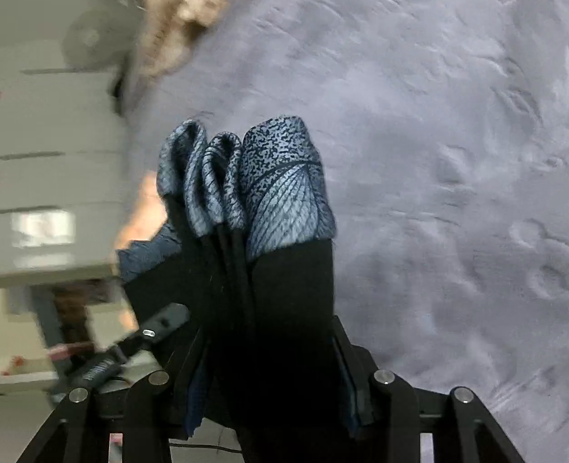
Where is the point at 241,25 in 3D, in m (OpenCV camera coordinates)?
(-0.045, -0.235, 0.251)

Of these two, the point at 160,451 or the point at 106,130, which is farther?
the point at 106,130

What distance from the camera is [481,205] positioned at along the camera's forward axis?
10.6cm

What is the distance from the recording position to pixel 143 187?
0.555 metres

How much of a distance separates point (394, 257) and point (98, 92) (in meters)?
2.084

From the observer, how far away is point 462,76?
104mm

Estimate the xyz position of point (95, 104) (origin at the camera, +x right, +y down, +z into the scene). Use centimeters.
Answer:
(-124.0, -87.8, 141.0)

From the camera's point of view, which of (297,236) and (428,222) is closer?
(297,236)

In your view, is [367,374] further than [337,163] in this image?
No

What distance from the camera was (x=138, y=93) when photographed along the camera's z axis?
71.1 centimetres

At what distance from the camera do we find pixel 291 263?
0.087 metres

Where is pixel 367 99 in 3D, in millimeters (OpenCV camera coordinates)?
(51, -81, 152)

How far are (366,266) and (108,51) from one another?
2111 millimetres

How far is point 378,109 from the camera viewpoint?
0.483 feet

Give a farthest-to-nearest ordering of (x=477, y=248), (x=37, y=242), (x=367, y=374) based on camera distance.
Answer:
(x=37, y=242) → (x=477, y=248) → (x=367, y=374)

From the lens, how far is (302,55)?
0.189m

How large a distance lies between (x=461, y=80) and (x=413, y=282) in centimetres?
11.0

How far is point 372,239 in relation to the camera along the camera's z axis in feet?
0.510

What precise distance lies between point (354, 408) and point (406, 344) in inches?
3.43

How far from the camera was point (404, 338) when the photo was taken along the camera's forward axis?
5.37 inches

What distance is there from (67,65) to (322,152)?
2146 millimetres

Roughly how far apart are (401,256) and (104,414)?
0.488 feet

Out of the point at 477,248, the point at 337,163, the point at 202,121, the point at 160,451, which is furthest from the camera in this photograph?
the point at 202,121
